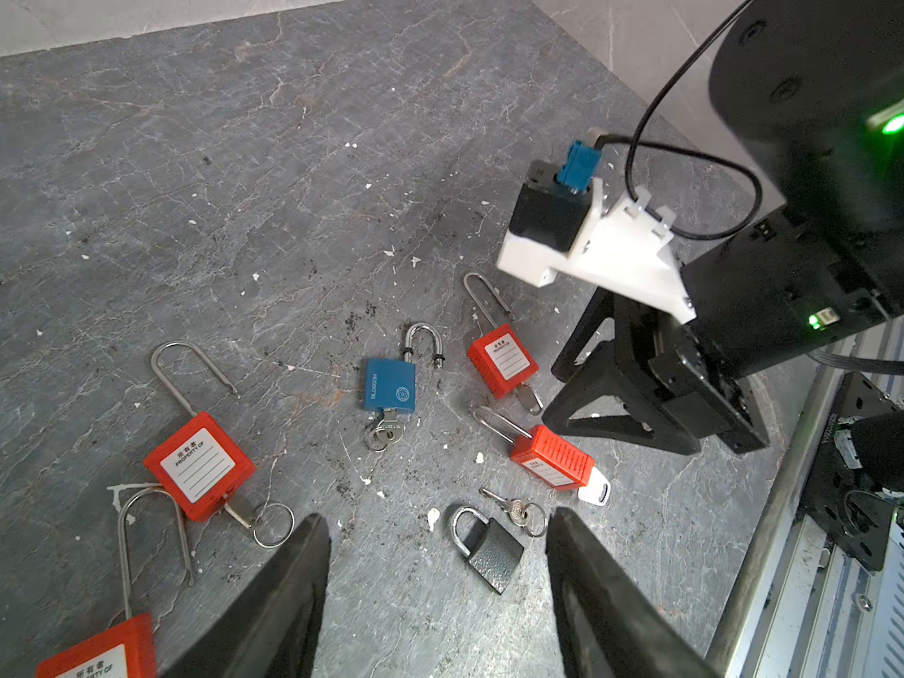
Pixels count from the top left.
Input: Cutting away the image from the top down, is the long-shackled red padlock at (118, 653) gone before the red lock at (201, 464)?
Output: No
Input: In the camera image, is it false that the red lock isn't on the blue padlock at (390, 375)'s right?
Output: No
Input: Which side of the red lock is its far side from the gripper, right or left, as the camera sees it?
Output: Left
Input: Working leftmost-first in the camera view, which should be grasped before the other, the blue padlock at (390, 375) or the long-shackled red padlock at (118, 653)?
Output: The long-shackled red padlock
